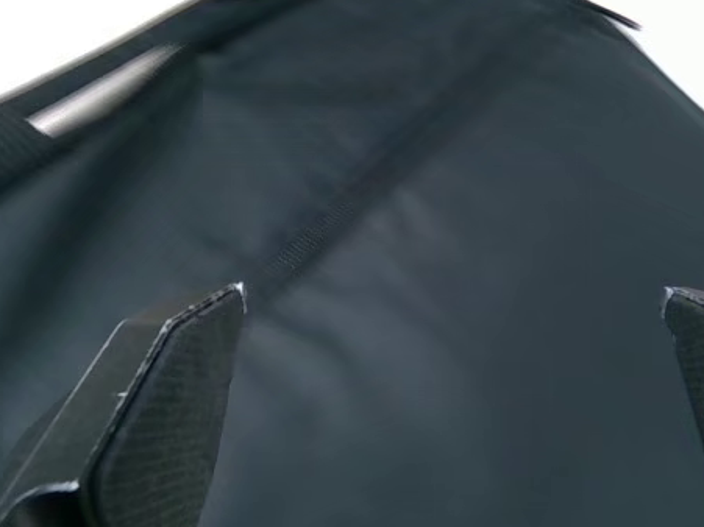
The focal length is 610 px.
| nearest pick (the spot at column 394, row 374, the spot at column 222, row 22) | spot at column 394, row 374 |
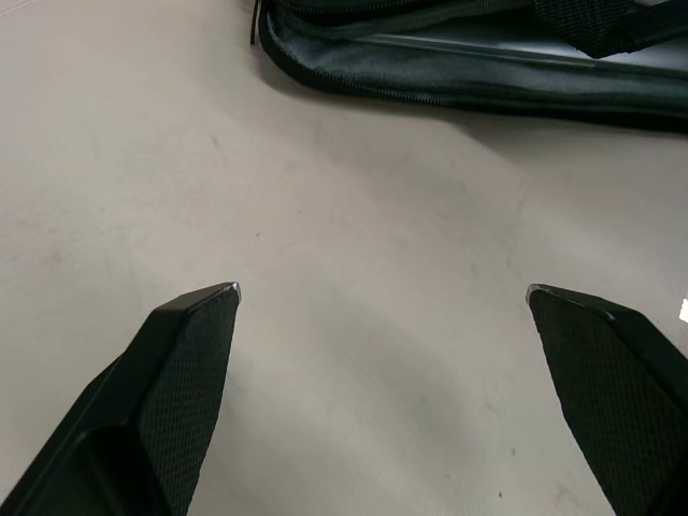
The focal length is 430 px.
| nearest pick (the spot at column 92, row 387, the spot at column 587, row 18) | spot at column 92, row 387 |
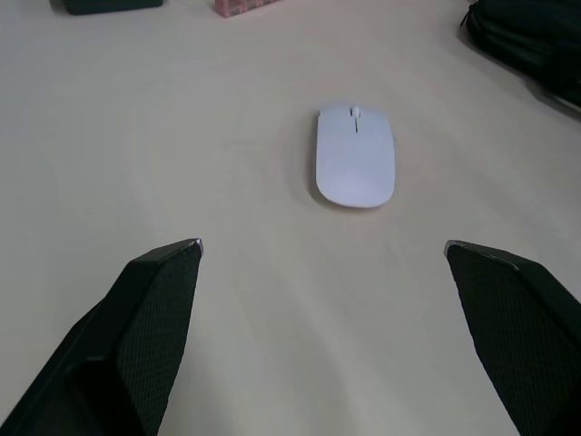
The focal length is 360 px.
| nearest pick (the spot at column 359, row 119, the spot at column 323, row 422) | spot at column 323, row 422 |
